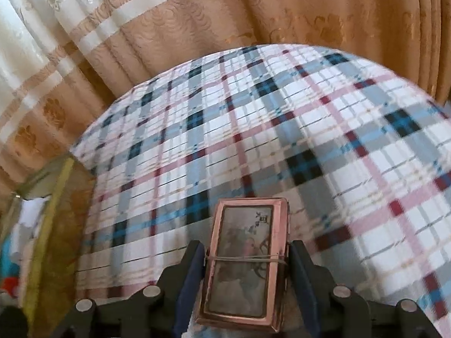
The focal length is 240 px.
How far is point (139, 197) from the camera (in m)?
0.203
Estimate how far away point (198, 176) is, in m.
0.189
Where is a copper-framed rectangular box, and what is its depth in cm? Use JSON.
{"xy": [230, 216], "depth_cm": 12.9}
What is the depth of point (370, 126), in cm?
14.8
